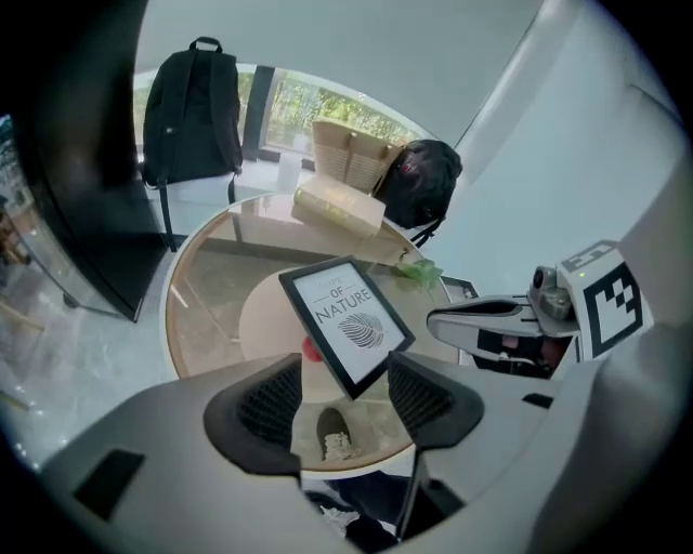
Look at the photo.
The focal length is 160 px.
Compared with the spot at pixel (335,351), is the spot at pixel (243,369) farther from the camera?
no

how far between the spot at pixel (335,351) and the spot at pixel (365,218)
around 31.6 centimeters

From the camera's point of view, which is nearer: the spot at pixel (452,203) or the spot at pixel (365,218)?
the spot at pixel (365,218)

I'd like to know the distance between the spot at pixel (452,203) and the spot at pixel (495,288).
around 116.7 centimeters

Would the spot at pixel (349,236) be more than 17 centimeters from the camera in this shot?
yes

